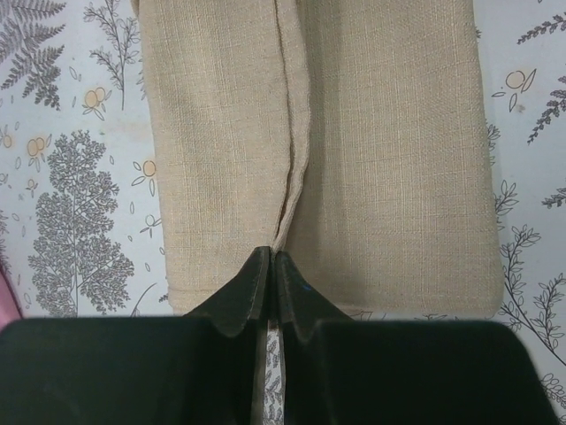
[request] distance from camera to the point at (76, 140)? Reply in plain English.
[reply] In camera coordinates, the point at (76, 140) has a depth of 22.4 cm.
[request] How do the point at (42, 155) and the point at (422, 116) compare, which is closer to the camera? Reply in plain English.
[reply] Of the point at (422, 116) and the point at (42, 155), the one nearer the lens is the point at (422, 116).
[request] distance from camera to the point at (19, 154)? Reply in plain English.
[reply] The estimated depth of the point at (19, 154) from the camera is 23.9 cm.
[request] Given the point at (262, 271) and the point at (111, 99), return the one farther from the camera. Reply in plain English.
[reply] Checking the point at (262, 271) against the point at (111, 99), the farther from the camera turns out to be the point at (111, 99).
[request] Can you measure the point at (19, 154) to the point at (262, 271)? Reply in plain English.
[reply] The point at (19, 154) and the point at (262, 271) sit about 22.4 cm from each other.
